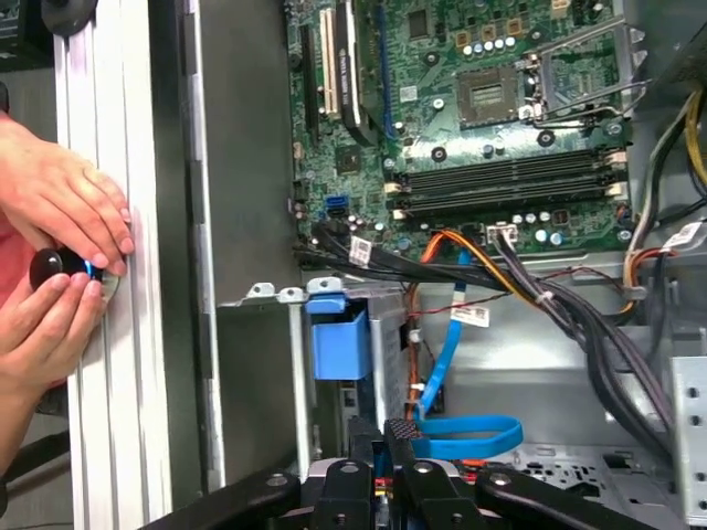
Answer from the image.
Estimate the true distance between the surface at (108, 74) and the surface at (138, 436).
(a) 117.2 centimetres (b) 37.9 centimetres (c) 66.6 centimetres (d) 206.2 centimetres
(b) 37.9 centimetres
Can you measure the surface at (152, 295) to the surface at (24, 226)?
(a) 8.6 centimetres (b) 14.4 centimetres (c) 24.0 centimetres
(b) 14.4 centimetres
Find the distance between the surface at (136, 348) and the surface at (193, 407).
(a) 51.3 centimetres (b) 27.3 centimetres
(b) 27.3 centimetres
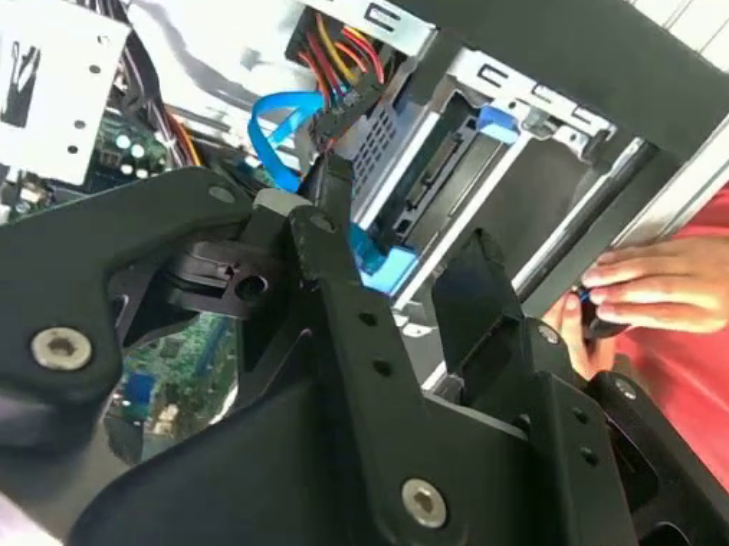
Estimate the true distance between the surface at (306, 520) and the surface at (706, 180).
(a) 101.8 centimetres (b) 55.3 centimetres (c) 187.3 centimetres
(b) 55.3 centimetres
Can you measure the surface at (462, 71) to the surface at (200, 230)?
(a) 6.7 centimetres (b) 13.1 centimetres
(b) 13.1 centimetres
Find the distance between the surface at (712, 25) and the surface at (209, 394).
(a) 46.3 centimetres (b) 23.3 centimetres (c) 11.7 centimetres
(a) 46.3 centimetres
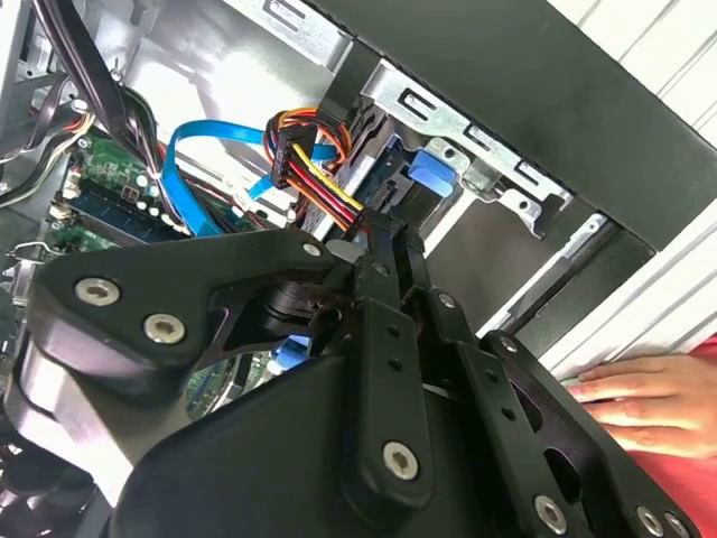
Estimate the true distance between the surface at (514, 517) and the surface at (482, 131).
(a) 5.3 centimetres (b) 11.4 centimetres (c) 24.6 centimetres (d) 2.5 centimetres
(b) 11.4 centimetres
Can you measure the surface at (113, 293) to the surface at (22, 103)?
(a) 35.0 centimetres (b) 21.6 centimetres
(b) 21.6 centimetres
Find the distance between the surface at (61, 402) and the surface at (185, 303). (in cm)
2.4 centimetres
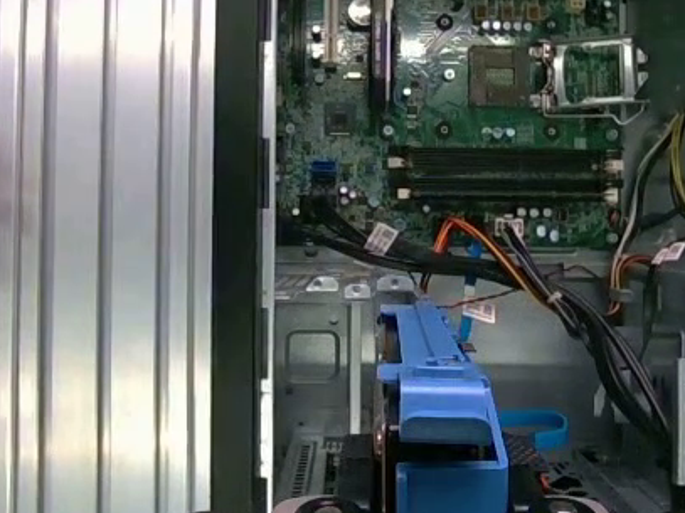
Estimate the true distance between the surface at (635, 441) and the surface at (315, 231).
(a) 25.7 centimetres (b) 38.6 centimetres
(a) 25.7 centimetres
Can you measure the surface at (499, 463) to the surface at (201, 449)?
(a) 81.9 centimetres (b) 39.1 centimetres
(b) 39.1 centimetres
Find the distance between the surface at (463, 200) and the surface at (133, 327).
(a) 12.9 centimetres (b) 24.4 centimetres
(b) 24.4 centimetres
